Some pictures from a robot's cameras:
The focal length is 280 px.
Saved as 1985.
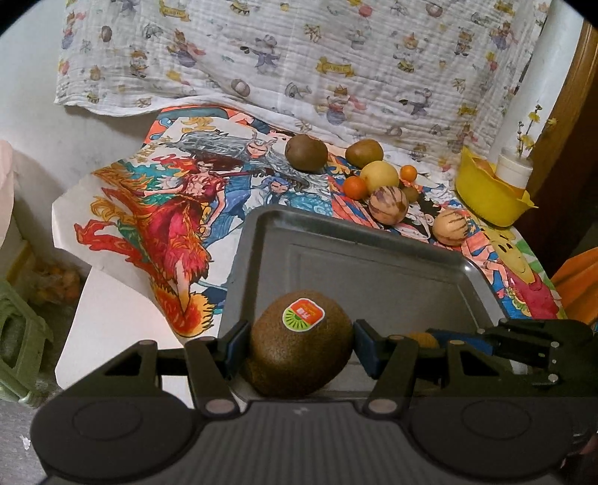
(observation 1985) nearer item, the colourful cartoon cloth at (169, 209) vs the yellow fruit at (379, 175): the colourful cartoon cloth
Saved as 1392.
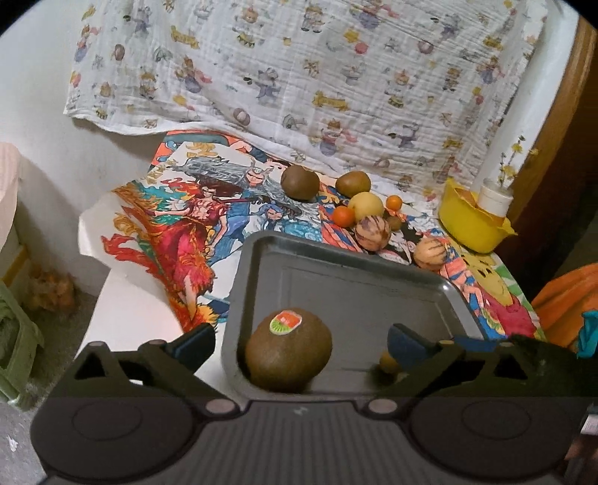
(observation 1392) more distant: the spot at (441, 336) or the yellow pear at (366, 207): the yellow pear at (366, 207)
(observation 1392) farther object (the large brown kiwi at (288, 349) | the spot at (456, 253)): the spot at (456, 253)
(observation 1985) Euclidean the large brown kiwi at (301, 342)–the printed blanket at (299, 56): 462mm
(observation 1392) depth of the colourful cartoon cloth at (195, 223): 288mm
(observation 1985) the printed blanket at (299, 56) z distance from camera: 382mm
